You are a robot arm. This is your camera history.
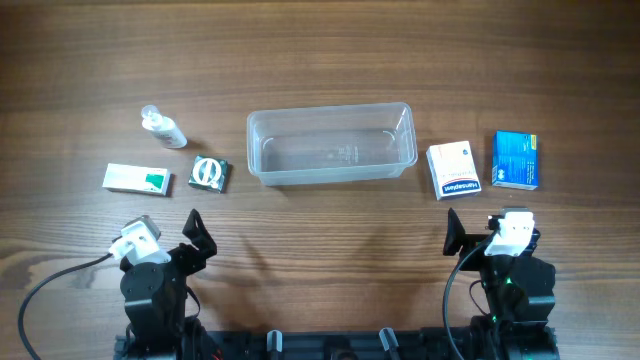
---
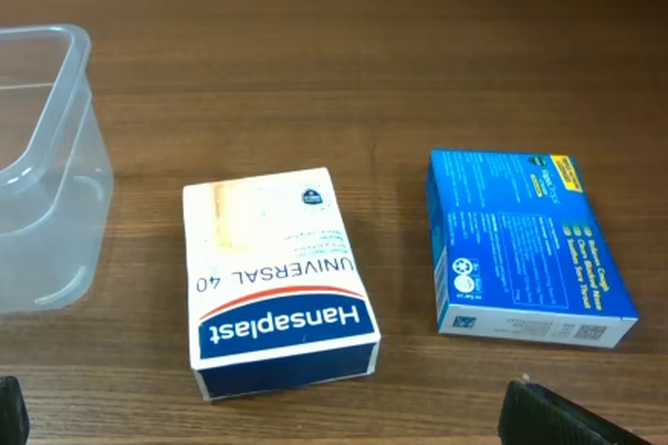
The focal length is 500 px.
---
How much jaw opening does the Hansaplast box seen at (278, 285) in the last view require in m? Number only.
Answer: 0.076
